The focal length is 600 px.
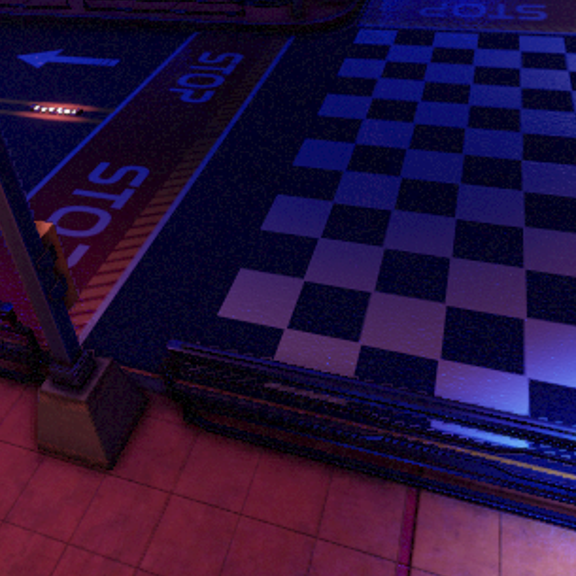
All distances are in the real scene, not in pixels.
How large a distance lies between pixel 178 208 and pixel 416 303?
4.00 m

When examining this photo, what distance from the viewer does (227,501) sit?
19.1 feet

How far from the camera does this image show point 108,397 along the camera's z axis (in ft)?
19.5

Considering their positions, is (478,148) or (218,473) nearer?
(218,473)

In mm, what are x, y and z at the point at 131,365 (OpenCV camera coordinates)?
(-1908, 897, 7221)

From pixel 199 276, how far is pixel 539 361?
14.1 ft

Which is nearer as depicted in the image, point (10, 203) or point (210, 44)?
point (10, 203)

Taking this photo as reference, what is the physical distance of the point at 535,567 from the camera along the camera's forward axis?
17.8 feet

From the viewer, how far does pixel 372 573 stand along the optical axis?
5.38 m

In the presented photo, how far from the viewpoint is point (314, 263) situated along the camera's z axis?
8.45m

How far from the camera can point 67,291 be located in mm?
5320

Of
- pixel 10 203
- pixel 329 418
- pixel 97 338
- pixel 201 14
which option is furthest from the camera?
pixel 201 14

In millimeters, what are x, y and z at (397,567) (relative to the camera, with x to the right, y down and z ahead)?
(876, 2295, 5406)

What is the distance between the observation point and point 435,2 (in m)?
15.7

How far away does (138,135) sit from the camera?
11238 millimetres

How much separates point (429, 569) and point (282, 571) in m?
1.22

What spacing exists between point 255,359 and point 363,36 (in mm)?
11367

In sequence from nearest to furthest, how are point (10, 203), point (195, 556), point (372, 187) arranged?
point (10, 203) < point (195, 556) < point (372, 187)

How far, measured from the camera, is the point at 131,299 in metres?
8.02

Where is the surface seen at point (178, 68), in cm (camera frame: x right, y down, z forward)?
(-258, -511, 1341)

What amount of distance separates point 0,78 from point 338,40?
8.16 metres

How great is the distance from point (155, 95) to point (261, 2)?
17.4 ft

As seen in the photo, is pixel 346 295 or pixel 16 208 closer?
pixel 16 208
